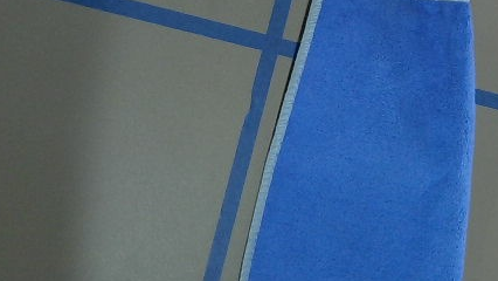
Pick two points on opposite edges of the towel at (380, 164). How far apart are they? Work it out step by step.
Actual size ≈ 13.4 cm
Edges: (269, 151), (470, 175)
Apparent size = √((470 - 269)² + (175 - 151)²) = 202 px
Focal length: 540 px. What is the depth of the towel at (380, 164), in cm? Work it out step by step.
Distance = focal length × actual size / apparent size = 540 × 13.4 / 202 = 35.8 cm
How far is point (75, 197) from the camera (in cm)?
31.3
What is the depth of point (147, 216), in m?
0.321
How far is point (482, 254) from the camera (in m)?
0.366
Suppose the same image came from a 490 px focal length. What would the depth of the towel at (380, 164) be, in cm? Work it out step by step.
Distance = focal length × actual size / apparent size = 490 × 13.4 / 202 = 32.5 cm
